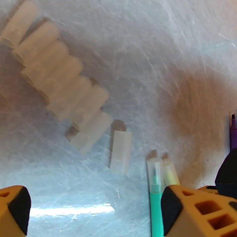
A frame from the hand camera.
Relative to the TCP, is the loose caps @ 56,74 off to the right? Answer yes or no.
no
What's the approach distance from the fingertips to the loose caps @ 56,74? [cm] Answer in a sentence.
The along-axis distance from the fingertips to the loose caps @ 56,74 works out to 7.2 cm.
